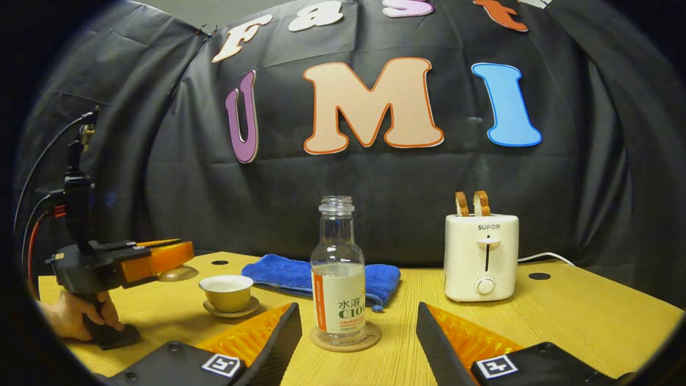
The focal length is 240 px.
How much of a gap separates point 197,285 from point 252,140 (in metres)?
0.518

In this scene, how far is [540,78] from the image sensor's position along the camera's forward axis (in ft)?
1.602

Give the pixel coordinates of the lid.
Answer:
(177,275)

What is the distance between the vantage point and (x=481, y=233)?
0.339 metres

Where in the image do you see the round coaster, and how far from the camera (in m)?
(347, 340), 0.249 m

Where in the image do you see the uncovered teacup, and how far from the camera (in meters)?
(227, 291), 0.301 meters

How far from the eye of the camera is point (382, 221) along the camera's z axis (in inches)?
24.82

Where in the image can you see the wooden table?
(592, 317)

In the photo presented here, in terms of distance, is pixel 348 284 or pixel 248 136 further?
pixel 248 136

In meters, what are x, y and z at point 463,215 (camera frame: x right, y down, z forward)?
(0.241, 0.050, 0.426)

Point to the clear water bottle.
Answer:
(337,275)

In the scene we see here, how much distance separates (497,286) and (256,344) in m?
0.401

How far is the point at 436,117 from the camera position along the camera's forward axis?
23.48 inches

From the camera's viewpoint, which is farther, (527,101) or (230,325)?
(527,101)

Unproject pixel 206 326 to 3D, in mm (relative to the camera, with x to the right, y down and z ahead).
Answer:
(-223, 231, 267)

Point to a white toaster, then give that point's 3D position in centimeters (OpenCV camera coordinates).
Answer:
[480,258], at (23.2, 12.5, 33.5)

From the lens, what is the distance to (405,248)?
61.1cm

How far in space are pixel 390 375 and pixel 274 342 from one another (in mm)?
193

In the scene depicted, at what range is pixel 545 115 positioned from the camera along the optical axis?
1.591 feet

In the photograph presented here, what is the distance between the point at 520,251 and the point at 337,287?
57.6cm

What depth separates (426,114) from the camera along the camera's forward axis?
60.0 cm

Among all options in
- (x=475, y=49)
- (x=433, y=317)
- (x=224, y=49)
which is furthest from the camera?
(x=224, y=49)

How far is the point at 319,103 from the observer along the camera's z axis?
690mm
